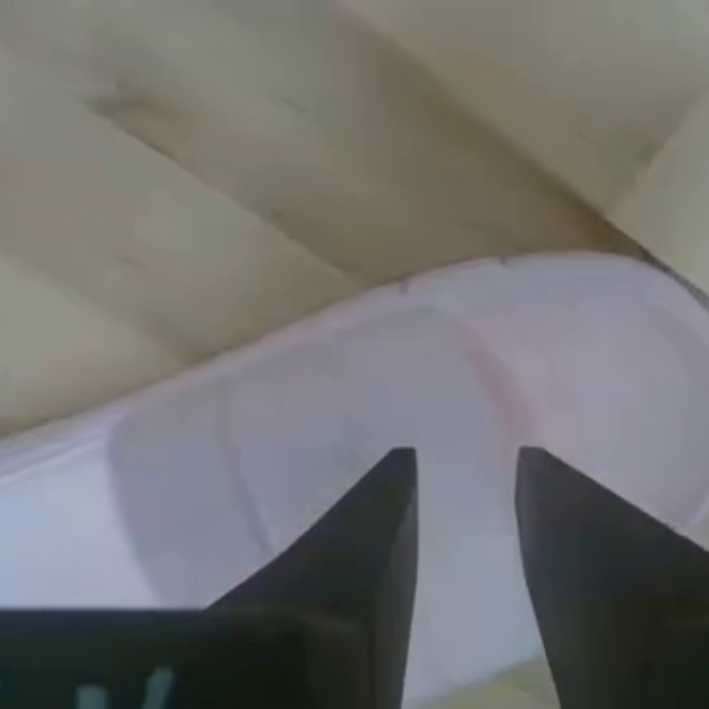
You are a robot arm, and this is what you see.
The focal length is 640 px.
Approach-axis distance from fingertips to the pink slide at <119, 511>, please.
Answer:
Approx. 6.1 cm.
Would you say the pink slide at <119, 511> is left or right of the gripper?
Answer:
Pretty sure it's left.
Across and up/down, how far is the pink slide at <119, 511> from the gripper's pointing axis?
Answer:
It's 9.7 cm to the left and 5.0 cm down in the gripper's frame.
